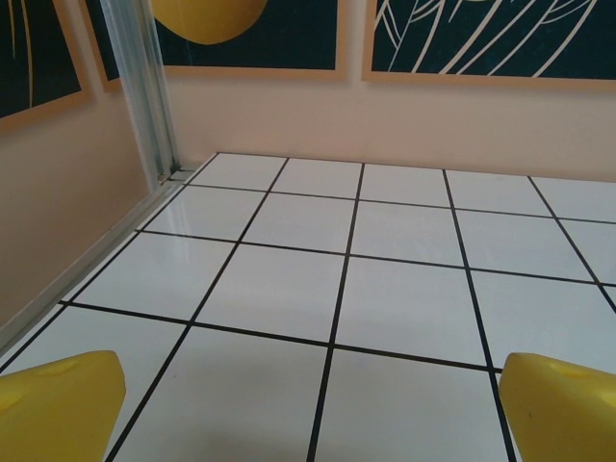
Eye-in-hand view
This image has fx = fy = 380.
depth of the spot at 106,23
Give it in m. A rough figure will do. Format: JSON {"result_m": 0.42}
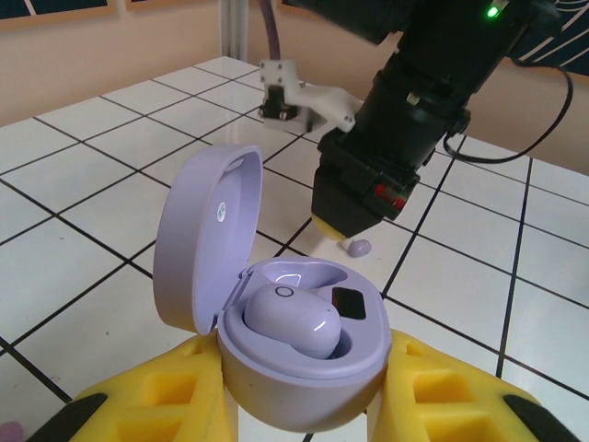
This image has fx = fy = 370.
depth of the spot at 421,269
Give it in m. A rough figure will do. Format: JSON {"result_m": 0.35}
